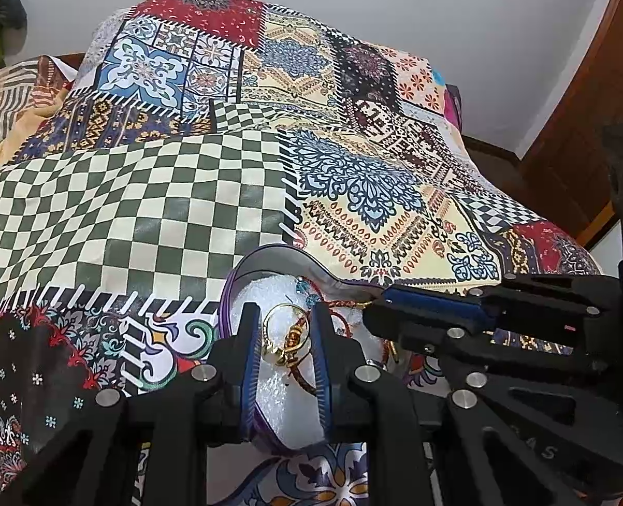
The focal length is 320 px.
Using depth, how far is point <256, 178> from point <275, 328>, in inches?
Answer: around 3.7 in
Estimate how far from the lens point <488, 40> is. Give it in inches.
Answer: around 45.5 in
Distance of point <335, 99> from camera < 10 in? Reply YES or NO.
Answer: NO
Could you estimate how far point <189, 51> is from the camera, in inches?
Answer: around 15.1 in
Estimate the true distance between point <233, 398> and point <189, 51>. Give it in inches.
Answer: around 19.3 in
